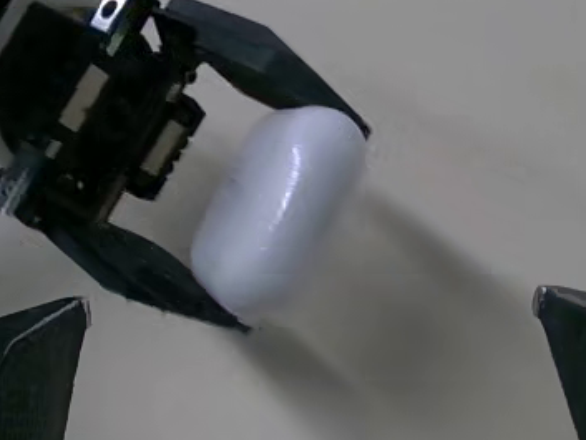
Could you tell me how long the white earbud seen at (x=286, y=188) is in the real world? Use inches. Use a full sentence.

Tip to tip, the white earbud seen at (x=286, y=188) measures about 2.1 in.

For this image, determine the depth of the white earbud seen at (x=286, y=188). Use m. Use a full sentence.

From the viewpoint of this photo, the white earbud seen at (x=286, y=188) is 0.147 m away.

